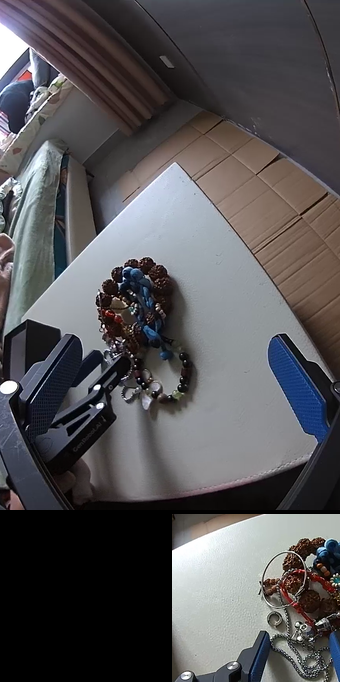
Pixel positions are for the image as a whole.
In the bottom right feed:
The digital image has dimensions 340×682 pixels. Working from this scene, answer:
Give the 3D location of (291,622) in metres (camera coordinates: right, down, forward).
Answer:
(0.029, 0.021, 0.133)

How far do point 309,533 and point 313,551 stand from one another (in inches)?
2.50

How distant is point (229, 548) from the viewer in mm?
197

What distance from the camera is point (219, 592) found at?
161 millimetres

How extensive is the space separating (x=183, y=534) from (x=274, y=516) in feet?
3.609

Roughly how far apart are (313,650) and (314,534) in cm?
15.0

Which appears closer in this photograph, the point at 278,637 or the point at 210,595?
the point at 278,637

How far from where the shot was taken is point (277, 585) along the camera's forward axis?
0.137 m

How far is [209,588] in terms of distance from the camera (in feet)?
0.545

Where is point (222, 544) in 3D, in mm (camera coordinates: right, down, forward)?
(-46, -68, 204)

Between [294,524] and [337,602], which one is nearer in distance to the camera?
[337,602]

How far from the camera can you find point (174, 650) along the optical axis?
134 millimetres

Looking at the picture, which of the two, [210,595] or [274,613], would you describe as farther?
[210,595]

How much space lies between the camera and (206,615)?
0.149 m

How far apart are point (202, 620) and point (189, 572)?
0.070m

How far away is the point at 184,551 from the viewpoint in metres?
0.210

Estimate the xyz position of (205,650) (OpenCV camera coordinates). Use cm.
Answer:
(-4.5, 4.4, 13.1)

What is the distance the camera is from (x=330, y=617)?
115mm

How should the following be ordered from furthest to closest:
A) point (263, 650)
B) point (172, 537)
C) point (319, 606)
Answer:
point (172, 537), point (319, 606), point (263, 650)

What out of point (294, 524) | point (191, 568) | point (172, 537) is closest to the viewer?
point (191, 568)

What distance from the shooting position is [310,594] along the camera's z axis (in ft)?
0.399

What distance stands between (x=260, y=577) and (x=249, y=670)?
0.343 ft

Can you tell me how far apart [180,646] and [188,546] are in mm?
143
